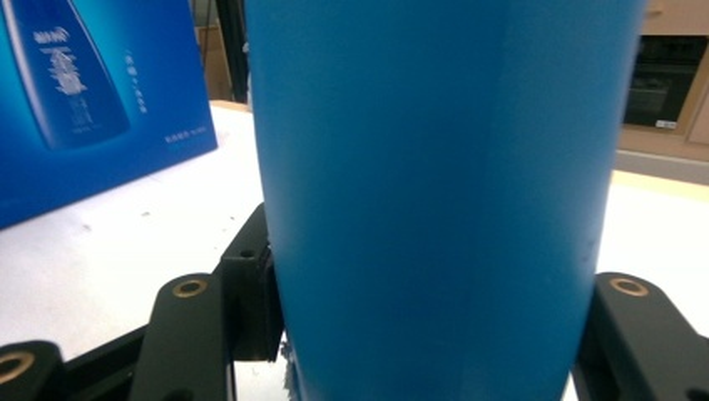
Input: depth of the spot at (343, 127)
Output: It's about 4.6 centimeters away.
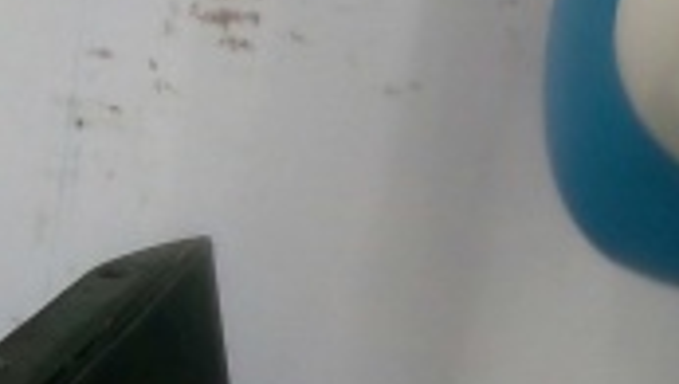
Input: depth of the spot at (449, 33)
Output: It's about 38.2 centimeters away.
